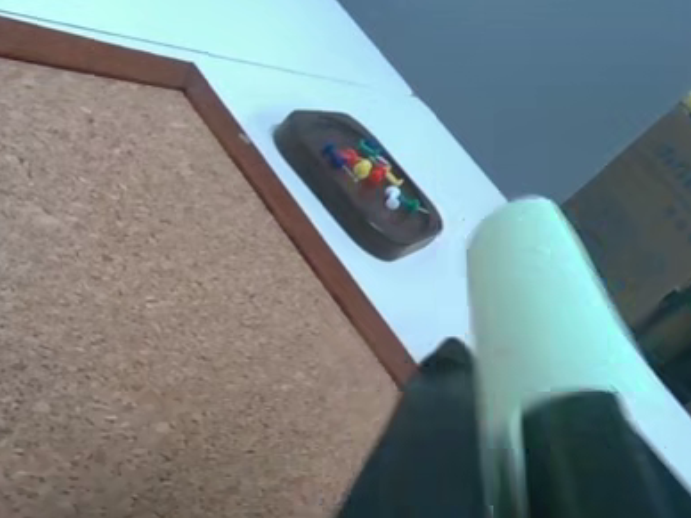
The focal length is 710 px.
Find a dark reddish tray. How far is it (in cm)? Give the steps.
Location: (319, 141)
Edge pixels: (301, 110), (415, 249)
Span in the image = sqrt((415 - 301)**2 + (249 - 110)**2) = 180 px
Physical span ~ 9.2 cm
Depth = focal length * physical span / span in the image = 710 * 9.2 / 180 = 36.3 cm
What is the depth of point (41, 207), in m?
0.182
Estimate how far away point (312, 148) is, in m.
0.339
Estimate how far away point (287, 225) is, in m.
0.269
